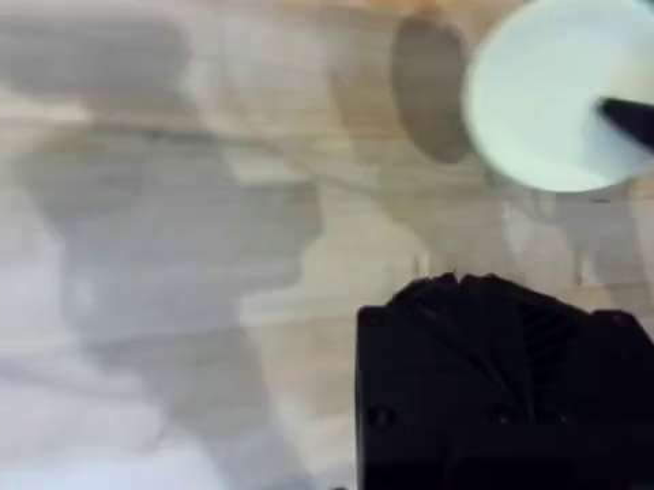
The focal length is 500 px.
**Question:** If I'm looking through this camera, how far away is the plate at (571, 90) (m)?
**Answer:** Around 0.287 m.

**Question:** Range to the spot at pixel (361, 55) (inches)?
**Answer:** Around 14.0 in.

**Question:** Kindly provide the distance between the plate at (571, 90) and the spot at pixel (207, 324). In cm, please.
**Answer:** Around 27.7 cm.

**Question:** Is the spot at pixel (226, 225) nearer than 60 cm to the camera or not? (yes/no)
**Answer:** Yes.

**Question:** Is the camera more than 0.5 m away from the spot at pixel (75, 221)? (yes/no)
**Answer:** No.

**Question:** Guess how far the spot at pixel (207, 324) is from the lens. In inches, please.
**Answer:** Around 13.8 in.

